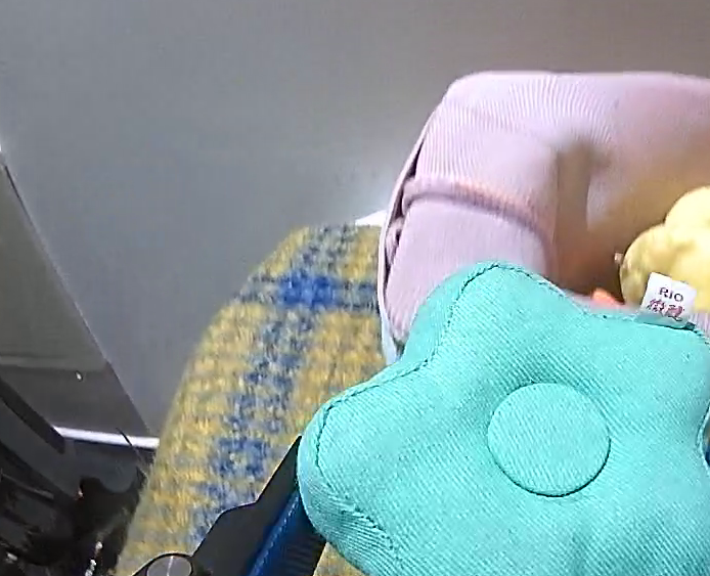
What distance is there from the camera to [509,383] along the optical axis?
104mm

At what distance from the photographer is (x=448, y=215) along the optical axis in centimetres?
23.8

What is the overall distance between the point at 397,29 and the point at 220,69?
146 millimetres

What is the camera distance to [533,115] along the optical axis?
0.295 meters

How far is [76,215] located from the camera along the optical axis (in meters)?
0.613

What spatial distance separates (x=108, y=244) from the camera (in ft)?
2.055

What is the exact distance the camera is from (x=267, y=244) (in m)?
0.572

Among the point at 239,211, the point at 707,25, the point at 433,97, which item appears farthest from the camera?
the point at 239,211

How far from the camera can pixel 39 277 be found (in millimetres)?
692

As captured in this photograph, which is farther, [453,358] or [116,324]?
[116,324]

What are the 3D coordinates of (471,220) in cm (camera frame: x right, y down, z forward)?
(4.4, -2.6, 23.5)

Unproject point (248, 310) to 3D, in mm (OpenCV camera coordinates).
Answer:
(-74, 15, 431)

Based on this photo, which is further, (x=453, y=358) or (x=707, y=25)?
(x=707, y=25)

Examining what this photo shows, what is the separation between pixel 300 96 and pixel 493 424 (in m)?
0.407

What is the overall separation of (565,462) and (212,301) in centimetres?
57.9

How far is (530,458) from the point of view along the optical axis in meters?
0.096

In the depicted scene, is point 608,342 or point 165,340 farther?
point 165,340

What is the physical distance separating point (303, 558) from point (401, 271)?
0.453 ft

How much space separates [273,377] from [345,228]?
0.149 meters

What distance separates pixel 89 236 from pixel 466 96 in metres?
0.467

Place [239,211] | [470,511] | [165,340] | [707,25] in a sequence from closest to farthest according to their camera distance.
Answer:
1. [470,511]
2. [707,25]
3. [239,211]
4. [165,340]

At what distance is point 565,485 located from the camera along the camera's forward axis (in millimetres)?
93

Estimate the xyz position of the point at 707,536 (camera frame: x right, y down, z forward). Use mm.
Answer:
(56, 42, 86)
